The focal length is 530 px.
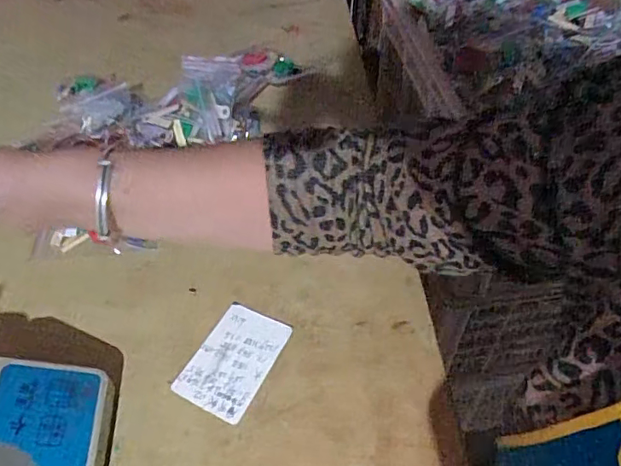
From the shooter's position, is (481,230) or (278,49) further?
(278,49)

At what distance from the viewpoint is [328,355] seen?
1.389 feet

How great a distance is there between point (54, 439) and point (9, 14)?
2.194 ft

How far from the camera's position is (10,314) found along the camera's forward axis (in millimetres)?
450

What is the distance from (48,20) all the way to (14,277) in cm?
47.5

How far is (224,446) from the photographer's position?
0.374 metres

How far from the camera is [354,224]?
1.181ft

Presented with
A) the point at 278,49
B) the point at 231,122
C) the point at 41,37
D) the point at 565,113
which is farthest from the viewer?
the point at 278,49

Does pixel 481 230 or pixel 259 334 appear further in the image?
pixel 259 334

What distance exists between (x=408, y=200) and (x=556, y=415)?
0.477ft

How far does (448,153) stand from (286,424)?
0.741 ft

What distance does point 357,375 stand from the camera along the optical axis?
1.351 feet

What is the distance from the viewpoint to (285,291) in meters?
0.459

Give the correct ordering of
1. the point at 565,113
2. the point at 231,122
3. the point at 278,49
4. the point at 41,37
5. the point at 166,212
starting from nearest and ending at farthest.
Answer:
the point at 565,113 < the point at 166,212 < the point at 231,122 < the point at 41,37 < the point at 278,49

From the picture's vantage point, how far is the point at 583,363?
10.39 inches

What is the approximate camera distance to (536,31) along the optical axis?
0.636m

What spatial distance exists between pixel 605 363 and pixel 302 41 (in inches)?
28.74

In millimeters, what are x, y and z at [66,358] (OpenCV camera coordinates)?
(-197, 101, 424)

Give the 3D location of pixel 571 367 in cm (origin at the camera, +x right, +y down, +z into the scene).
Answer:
(13.4, 6.9, 27.0)

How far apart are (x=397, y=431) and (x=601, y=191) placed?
8.86 inches

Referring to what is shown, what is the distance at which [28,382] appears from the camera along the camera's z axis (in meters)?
0.355

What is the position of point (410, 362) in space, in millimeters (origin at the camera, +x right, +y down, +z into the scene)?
(79, 102, 417)

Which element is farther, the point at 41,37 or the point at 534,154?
the point at 41,37
